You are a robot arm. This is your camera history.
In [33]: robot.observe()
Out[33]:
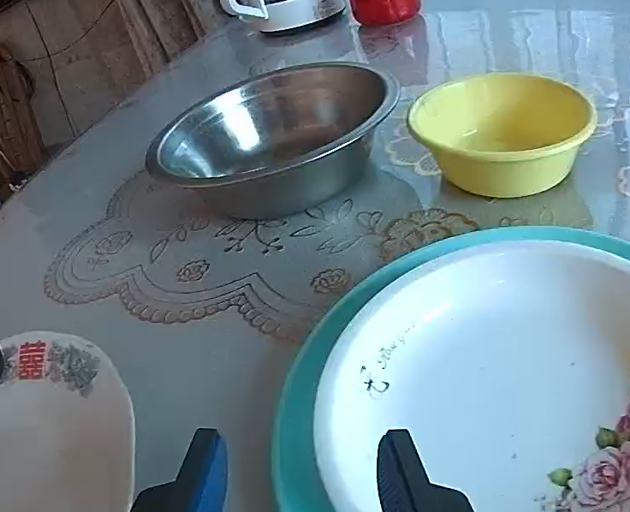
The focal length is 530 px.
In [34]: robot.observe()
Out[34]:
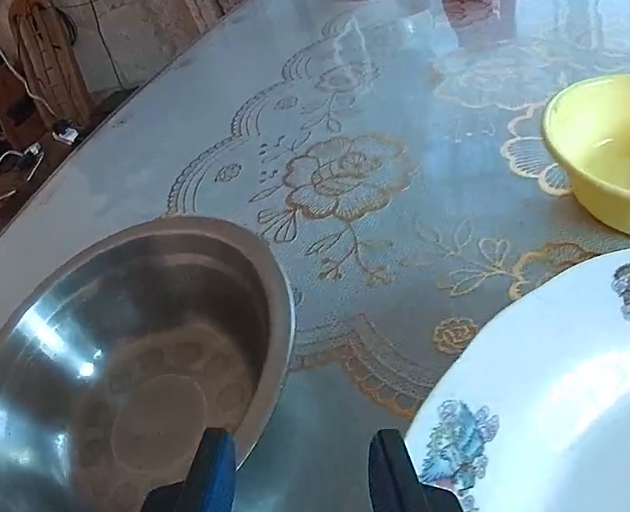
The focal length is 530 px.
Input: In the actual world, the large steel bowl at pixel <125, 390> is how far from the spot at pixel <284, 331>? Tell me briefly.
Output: Somewhere around 0.121 meters.
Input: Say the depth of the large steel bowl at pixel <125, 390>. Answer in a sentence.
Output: It's roughly 0.257 meters from the lens.
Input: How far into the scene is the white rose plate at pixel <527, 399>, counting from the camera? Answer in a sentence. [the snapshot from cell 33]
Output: Its depth is about 0.186 meters.
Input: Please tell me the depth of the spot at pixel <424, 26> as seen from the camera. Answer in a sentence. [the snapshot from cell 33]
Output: It's 0.602 meters away.
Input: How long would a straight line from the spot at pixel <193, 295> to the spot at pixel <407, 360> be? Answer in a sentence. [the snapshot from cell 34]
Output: The distance is about 0.111 meters.
